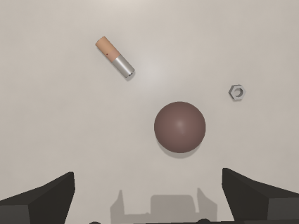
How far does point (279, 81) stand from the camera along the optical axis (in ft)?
1.005

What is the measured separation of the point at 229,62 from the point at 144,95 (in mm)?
106

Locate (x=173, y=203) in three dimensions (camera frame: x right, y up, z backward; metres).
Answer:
(0.032, -0.119, -0.337)

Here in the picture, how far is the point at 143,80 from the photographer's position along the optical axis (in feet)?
0.988

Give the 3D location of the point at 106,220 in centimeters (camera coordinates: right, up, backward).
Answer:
(-5.6, -14.1, -33.8)

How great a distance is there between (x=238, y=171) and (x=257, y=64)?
0.136 meters

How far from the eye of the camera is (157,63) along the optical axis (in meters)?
0.297

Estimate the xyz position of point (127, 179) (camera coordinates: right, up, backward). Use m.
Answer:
(-0.027, -0.085, -0.327)

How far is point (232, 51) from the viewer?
0.297m

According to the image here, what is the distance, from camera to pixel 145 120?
31.2 centimetres

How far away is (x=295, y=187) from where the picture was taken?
337 mm

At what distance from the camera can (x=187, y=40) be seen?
293 mm

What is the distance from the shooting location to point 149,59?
0.296m

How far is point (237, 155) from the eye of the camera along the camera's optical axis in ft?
1.066

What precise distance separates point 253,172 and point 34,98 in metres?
0.284

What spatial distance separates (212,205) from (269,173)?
8.5 centimetres
